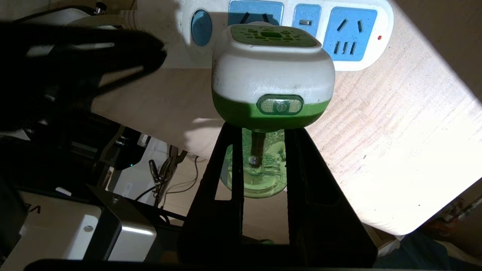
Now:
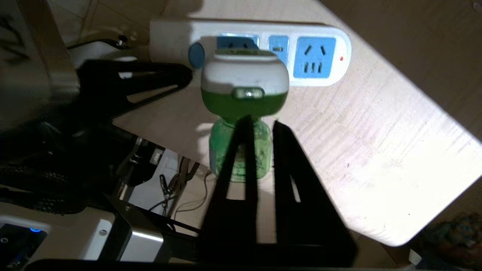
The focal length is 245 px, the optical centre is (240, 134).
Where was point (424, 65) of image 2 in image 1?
[464, 43]
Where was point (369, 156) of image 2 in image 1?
[388, 146]
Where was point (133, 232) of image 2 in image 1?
[123, 227]
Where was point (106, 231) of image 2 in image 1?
[92, 226]
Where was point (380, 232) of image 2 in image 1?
[387, 223]
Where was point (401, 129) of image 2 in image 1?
[425, 117]
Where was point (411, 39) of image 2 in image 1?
[455, 11]
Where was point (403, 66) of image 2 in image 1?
[441, 44]
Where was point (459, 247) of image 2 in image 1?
[438, 221]
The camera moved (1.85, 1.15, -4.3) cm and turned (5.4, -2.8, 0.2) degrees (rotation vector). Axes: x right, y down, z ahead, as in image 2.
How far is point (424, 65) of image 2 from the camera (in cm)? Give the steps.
In image 1: (464, 43)
Lens distortion: small
Without the rotation = (464, 43) rotated by (-5.4, 2.8, -0.2) degrees = (479, 64)
Disparity in x = 479 − 424 = 55 px
Pixels from centre = 479 − 240 = 239 px
Depth = (focal length × move right − pixels from centre × move ahead) / disparity = (245 × 1.85 − 239 × (-4.3)) / 55 = (453.25 − (-1027.7)) / 55 = 1480.95 / 55 = 26.9 cm
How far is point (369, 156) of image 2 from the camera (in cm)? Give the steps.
In image 1: (388, 146)
Lens distortion: small
Without the rotation = (388, 146) rotated by (-5.4, 2.8, -0.2) degrees = (406, 170)
Disparity in x = 406 − 369 = 37 px
Pixels from centre = 406 − 240 = 166 px
Depth = (focal length × move right − pixels from centre × move ahead) / disparity = (245 × 1.85 − 166 × (-4.3)) / 37 = (453.25 − (-713.8)) / 37 = 1167.05 / 37 = 31.5 cm
